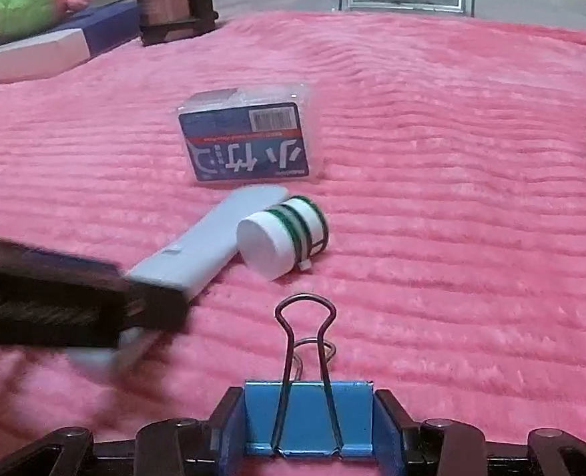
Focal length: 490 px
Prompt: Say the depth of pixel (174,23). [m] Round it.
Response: 0.69 meters

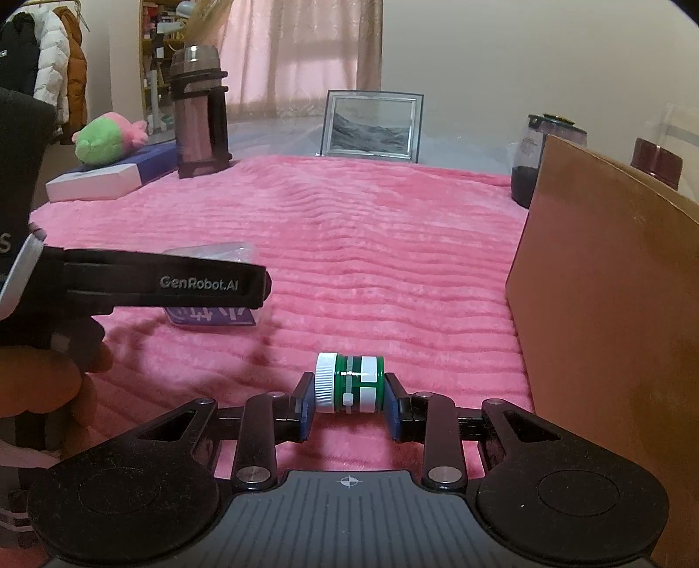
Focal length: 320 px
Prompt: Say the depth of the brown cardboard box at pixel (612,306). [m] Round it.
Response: 0.10 meters

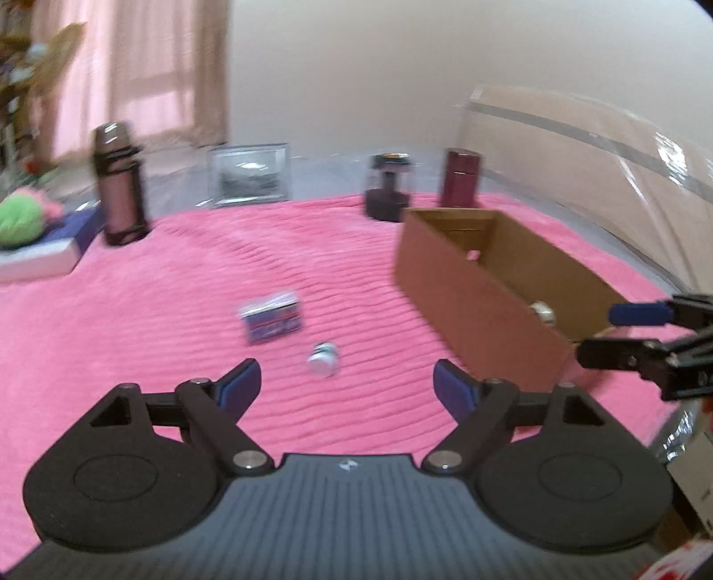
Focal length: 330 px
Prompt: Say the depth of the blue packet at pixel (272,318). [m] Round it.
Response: 0.42 meters

